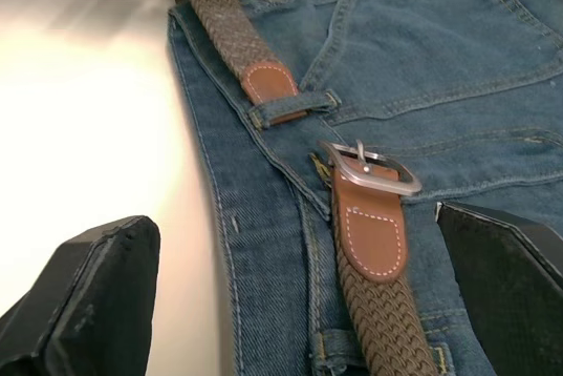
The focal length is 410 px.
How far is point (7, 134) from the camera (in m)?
0.223
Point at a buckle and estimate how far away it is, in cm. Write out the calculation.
Position in the image: (408, 185)
Edges: (319, 141), (415, 194)
Apparent size = sqrt((415 - 319)^2 + (194 - 141)^2) = 110 px
Real size ≈ 5.0 cm
Depth = focal length * real size / apparent size = 410 * 5.0 / 110 = 18.6 cm
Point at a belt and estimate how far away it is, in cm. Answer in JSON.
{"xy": [368, 182], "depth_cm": 16.7}
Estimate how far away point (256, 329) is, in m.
0.146
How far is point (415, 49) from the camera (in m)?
0.286
